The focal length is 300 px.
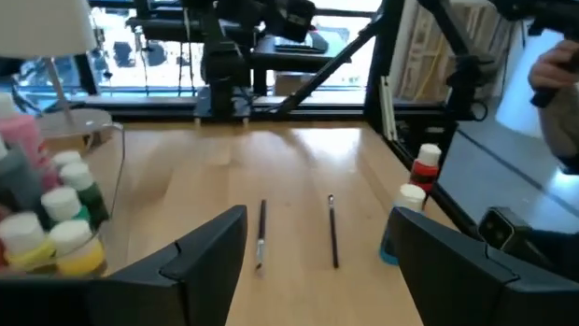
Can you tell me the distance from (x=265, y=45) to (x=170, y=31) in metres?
0.328

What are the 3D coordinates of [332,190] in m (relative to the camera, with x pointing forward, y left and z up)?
(0.493, -0.071, -0.044)

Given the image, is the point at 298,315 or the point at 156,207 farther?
the point at 156,207

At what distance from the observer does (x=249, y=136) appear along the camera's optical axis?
64.3cm

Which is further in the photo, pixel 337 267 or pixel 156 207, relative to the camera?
pixel 156 207

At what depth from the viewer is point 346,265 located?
360mm

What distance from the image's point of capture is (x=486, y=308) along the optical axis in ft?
0.199

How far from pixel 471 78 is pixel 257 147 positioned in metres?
0.562

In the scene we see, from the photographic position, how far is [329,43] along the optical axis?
119.8 cm

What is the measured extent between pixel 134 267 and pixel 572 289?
8.0cm

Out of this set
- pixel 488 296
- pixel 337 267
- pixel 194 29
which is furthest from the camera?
pixel 194 29

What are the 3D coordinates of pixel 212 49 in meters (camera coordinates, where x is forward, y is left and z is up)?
(0.617, 0.157, 0.230)

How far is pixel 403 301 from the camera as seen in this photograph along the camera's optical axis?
1.055 ft

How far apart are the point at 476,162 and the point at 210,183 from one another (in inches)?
93.97

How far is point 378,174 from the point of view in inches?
21.34

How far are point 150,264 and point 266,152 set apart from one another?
52.6 cm

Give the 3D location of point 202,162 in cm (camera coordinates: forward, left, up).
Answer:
(54.6, 15.8, 0.2)

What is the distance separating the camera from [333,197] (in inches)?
18.72

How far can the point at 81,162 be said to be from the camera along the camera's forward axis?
34.7 centimetres

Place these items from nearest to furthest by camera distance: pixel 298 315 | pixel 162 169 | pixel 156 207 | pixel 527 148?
pixel 298 315 → pixel 156 207 → pixel 162 169 → pixel 527 148

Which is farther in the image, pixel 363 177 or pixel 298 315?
pixel 363 177

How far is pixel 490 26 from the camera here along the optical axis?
3.203 metres

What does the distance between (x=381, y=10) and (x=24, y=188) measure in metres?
0.645
